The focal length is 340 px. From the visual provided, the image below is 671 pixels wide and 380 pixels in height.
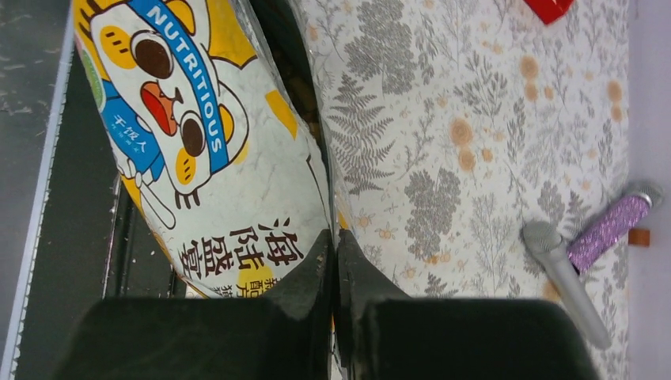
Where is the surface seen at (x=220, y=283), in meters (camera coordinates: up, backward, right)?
(-0.052, -0.200, -0.069)

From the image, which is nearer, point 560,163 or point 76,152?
point 76,152

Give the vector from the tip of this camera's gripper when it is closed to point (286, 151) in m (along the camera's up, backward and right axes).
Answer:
(0.038, -0.012, -0.024)

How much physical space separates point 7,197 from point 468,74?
22.33 inches

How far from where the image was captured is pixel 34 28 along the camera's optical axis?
0.332 metres

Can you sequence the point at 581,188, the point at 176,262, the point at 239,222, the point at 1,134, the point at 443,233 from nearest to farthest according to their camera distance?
the point at 239,222
the point at 176,262
the point at 1,134
the point at 443,233
the point at 581,188

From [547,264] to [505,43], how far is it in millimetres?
343

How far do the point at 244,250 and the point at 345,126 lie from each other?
0.280m

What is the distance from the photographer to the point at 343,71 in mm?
440

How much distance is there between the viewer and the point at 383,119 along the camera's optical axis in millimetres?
454

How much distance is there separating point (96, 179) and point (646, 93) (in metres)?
0.858

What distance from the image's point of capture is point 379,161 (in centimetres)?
44.7

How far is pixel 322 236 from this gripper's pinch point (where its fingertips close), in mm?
19

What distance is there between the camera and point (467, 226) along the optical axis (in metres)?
0.484

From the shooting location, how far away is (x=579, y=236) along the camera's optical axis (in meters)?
0.544

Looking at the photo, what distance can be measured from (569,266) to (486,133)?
0.745 feet

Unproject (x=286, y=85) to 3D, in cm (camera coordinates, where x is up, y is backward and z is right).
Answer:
(5.1, -16.2, -2.5)

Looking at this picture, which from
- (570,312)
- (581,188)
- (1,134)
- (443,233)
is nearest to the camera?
(1,134)

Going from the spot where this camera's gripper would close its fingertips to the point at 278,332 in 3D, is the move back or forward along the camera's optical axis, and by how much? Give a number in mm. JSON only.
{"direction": "back", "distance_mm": 113}

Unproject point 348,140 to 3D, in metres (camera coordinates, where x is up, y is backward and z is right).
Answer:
(0.068, -0.435, 0.012)

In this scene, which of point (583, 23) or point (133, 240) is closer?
point (133, 240)

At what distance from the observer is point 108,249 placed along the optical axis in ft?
1.112

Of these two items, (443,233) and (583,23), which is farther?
(583,23)

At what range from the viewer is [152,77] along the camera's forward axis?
0.641 feet

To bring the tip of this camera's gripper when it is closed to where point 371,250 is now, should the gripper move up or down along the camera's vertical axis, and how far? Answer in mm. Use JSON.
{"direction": "down", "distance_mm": 53}

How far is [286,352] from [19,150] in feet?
1.354

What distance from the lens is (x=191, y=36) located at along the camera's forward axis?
0.573 feet
